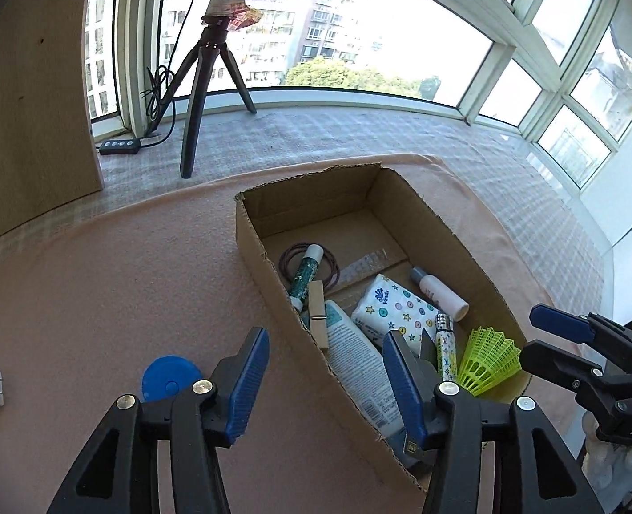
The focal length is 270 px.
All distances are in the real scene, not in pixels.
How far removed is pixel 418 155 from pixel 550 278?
34.1 centimetres

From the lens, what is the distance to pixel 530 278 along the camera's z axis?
34.1cm

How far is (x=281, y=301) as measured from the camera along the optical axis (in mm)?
178

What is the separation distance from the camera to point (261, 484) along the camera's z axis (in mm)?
141

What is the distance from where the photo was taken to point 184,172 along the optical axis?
287mm

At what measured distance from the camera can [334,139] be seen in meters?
0.412

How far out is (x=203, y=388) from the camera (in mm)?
75

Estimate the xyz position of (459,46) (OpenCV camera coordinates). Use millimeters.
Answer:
(380, -574, 498)

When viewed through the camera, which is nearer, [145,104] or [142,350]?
[142,350]

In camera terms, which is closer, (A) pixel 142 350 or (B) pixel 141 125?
(A) pixel 142 350

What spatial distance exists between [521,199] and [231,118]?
2.122ft

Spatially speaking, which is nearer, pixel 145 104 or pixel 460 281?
pixel 460 281

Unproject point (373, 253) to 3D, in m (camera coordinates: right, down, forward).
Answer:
(0.059, -0.004, 0.278)

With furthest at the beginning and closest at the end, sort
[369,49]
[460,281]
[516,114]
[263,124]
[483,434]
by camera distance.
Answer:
[516,114] → [369,49] → [263,124] → [460,281] → [483,434]

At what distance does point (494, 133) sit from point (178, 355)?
44.62 inches

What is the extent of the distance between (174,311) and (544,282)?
53.7 centimetres

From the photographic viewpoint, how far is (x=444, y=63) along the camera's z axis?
0.544 meters

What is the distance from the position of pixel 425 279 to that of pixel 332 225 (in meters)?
0.111

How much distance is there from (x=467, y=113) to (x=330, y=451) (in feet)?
3.081

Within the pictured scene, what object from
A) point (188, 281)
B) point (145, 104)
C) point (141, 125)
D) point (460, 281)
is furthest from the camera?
point (141, 125)

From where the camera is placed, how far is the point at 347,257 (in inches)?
10.53

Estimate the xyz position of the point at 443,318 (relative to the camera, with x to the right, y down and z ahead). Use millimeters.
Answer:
(106, 51, 206)

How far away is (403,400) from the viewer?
0.081 m
